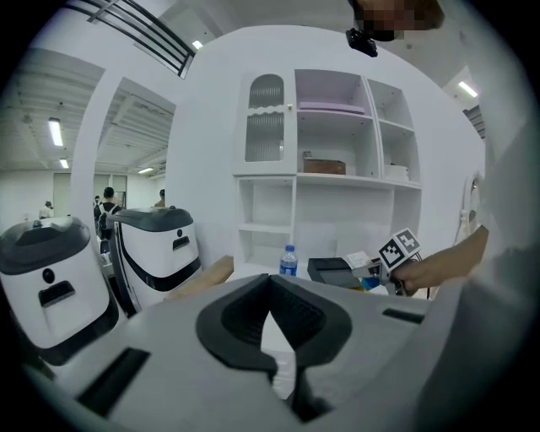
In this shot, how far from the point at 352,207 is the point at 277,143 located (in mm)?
624

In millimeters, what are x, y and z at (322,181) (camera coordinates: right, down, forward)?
(293, -171, 652)

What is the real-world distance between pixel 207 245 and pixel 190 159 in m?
0.846

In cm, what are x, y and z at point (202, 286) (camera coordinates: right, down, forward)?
(-35.6, 39.2, 57.5)

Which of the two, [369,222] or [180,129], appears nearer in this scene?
[369,222]

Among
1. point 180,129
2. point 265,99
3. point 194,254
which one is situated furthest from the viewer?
point 180,129

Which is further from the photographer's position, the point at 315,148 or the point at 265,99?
the point at 315,148

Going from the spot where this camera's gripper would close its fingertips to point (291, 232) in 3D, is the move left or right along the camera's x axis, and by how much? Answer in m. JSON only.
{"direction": "right", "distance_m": 0.093}

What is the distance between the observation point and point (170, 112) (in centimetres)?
120.4

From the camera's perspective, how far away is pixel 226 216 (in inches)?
39.63

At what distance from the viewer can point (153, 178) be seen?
12.338 ft

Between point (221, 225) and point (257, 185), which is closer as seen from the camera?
point (257, 185)

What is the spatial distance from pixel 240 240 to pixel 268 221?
27.1 cm

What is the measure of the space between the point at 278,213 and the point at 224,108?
3.559 ft

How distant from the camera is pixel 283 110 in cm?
50.2

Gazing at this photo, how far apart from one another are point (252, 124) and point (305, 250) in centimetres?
82.7

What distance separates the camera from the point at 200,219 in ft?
3.559

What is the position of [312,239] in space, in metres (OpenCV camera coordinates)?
(0.298, 0.179, 0.832)

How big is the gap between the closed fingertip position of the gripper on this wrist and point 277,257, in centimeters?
74.8

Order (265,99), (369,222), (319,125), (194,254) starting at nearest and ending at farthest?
(265,99), (319,125), (369,222), (194,254)

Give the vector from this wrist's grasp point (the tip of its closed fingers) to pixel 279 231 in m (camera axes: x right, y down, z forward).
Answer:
(0.042, 0.033, 0.474)

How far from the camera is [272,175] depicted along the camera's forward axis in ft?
1.818

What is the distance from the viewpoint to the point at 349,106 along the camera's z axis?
0.446 meters

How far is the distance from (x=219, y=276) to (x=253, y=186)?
1.949ft

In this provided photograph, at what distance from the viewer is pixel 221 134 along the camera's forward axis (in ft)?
3.168

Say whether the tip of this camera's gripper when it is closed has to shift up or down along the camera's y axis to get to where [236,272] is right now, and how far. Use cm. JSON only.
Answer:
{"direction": "down", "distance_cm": 26.5}

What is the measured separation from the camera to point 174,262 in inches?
27.07
